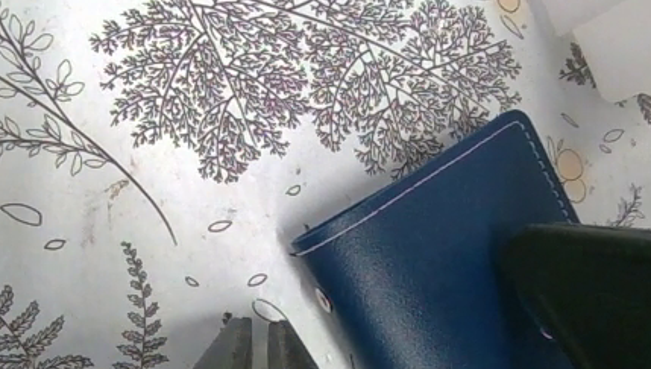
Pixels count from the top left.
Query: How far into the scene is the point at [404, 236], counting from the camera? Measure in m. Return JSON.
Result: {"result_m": 0.157}
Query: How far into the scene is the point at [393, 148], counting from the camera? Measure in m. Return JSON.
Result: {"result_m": 0.177}
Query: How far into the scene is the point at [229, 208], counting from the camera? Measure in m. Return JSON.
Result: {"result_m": 0.153}
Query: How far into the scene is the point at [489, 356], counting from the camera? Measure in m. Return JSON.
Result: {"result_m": 0.162}
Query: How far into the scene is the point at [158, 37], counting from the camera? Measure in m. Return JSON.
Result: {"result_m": 0.154}
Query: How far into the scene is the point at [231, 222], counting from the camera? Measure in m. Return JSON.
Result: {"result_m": 0.153}
